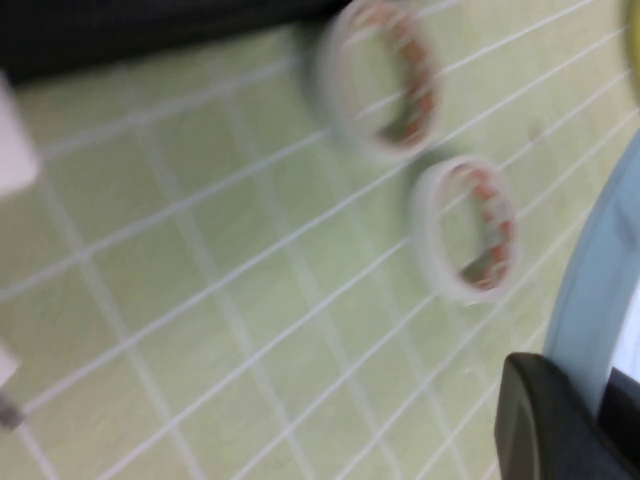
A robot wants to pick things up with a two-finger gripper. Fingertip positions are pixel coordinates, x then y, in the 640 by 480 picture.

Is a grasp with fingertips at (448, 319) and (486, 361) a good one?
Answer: No

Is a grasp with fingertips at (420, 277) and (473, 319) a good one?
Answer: No

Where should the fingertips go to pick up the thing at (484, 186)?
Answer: [[464, 263], [475, 319]]

